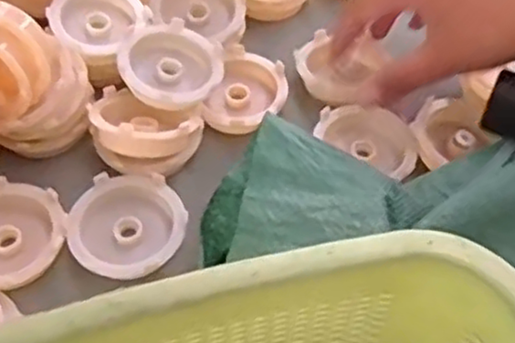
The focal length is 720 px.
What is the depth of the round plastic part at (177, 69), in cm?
40.8
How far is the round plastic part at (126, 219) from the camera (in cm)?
37.0
